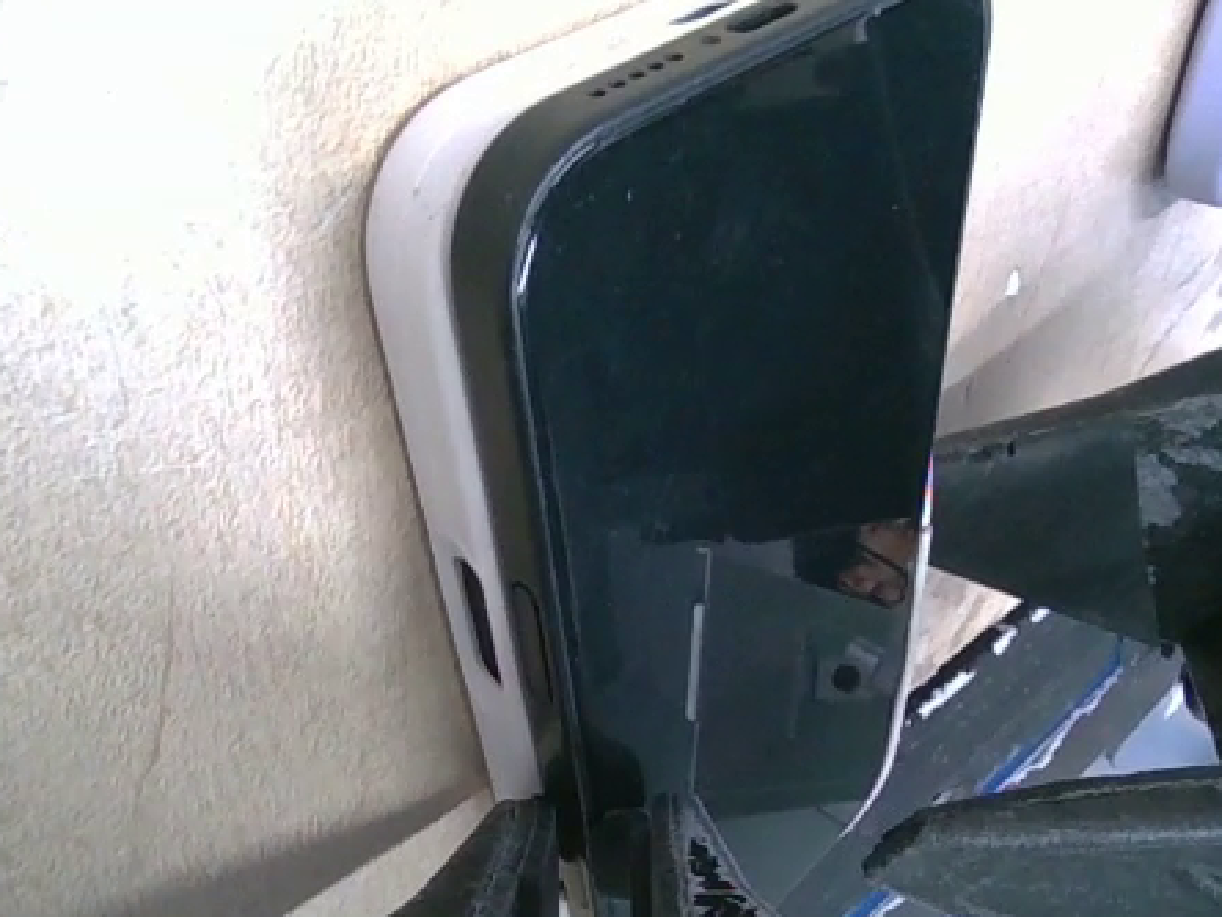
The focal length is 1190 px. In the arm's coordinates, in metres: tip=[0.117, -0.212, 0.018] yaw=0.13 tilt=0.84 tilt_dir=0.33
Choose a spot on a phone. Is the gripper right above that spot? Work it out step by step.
Phone: at (667, 207)
Spot straight below the gripper: (602, 817)
Error right in the image ≈ 0.007 m
Error up in the image ≈ 0.076 m
Image right, in the arm's axes = (cos(yaw), sin(yaw)) = (cos(0.13), sin(0.13)) = (0.992, 0.130)
Image up, in the arm's axes = (-sin(yaw), cos(yaw)) = (-0.130, 0.992)
Move = error right × image right + error up × image up = 0.007 × (0.992, 0.130) + 0.076 × (-0.130, 0.992) = (-0.003, 0.076) m
Goal = tip + move = (0.117, -0.212) + (-0.003, 0.076) = (0.114, -0.136) m
Distance to move = √((-0.003)² + 0.076²) = 0.076 m
Lined up (within 0.02 m)? 0.076 ≥ 0.02, so no
